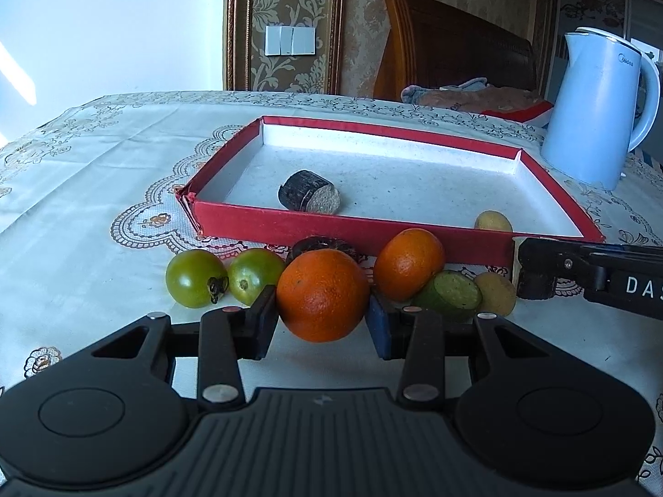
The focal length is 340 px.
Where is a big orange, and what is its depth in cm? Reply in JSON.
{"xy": [324, 287], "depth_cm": 13.0}
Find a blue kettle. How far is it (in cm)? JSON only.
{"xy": [593, 130], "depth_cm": 36.7}
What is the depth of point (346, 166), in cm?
35.2
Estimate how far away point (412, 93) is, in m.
1.16
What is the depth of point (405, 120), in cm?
53.1
